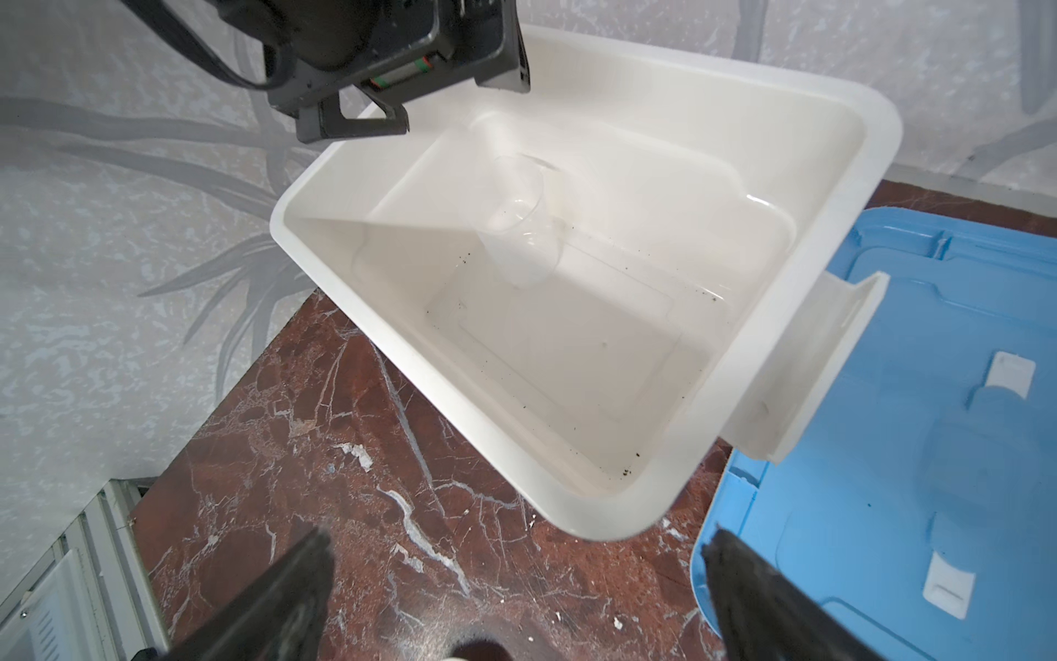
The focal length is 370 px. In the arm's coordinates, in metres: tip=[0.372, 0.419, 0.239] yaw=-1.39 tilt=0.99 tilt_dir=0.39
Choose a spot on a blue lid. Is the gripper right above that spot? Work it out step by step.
Blue lid: at (919, 469)
Going straight down, the gripper lands at: (604, 545)
Gap right in the picture ≈ 0.207 m
Gap up in the picture ≈ 0.038 m
Picture right, in the arm's axes = (cos(yaw), sin(yaw)) = (cos(-1.39), sin(-1.39)) = (0.180, -0.984)
Picture up, in the arm's axes = (-sin(yaw), cos(yaw)) = (0.984, 0.180)
Move = gap right × picture right + gap up × picture up = 0.207 × (0.180, -0.984) + 0.038 × (0.984, 0.180) = (0.075, -0.197) m
Goal = tip + move = (0.372, 0.419) + (0.075, -0.197) = (0.447, 0.222) m
Length of the move = √(0.075² + (-0.197)²) = 0.211 m
Lined up (within 0.02 m)? 0.211 ≥ 0.02, so no
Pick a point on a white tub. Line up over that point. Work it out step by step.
White tub: at (713, 166)
Going straight down, the gripper lands at: (604, 545)
Gap right in the picture ≈ 0.108 m
Gap up in the picture ≈ 0.200 m
Picture right, in the arm's axes = (cos(yaw), sin(yaw)) = (cos(-1.39), sin(-1.39)) = (0.180, -0.984)
Picture up, in the arm's axes = (-sin(yaw), cos(yaw)) = (0.984, 0.180)
Move = gap right × picture right + gap up × picture up = 0.108 × (0.180, -0.984) + 0.200 × (0.984, 0.180) = (0.216, -0.070) m
Goal = tip + move = (0.372, 0.419) + (0.216, -0.070) = (0.588, 0.349) m
Length of the move = √(0.216² + (-0.070)²) = 0.227 m
Lined up to begin with (within 0.02 m)? 0.227 ≥ 0.02, so no
